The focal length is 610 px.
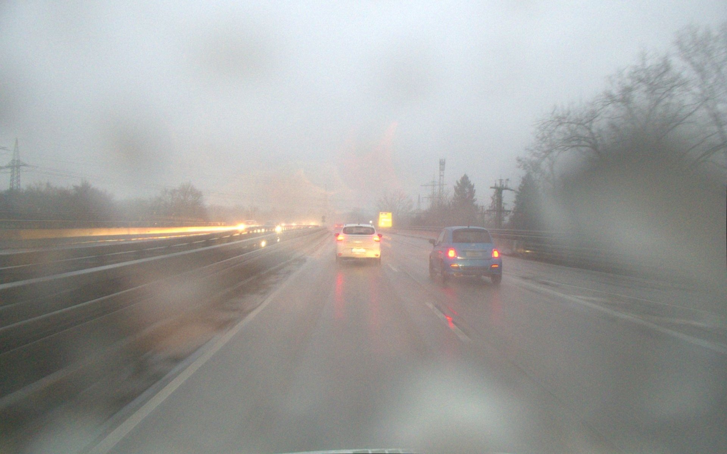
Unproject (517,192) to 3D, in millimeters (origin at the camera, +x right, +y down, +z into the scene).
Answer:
(3758, -748, 15478)

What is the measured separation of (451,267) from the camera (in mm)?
15424

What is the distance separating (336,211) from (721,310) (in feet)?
43.0

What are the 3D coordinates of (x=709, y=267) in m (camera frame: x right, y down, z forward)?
(9.98, 1.23, 17.94)

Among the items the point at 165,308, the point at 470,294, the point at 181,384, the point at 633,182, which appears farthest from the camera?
the point at 633,182

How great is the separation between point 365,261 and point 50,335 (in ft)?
55.1

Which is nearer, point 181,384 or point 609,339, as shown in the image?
point 181,384

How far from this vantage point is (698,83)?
30.1 meters

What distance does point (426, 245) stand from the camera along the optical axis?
1549 centimetres

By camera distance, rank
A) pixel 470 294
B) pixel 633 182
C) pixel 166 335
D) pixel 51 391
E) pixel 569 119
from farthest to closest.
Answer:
pixel 569 119
pixel 633 182
pixel 470 294
pixel 166 335
pixel 51 391

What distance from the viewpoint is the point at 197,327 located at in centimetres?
897

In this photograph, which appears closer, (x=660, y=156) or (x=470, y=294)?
(x=470, y=294)

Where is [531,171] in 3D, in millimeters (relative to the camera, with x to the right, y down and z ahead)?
(4068, -1231, 15341)

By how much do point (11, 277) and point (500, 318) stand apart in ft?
35.8

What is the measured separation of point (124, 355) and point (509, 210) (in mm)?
10831

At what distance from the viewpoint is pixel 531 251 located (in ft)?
50.4

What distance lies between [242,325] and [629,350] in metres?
5.41

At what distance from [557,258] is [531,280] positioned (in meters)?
0.84

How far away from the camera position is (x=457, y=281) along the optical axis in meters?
15.3

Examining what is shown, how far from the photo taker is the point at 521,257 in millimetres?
15358

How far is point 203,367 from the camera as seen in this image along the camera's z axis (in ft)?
21.7

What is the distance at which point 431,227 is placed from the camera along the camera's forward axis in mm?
15484

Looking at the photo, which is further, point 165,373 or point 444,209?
point 444,209
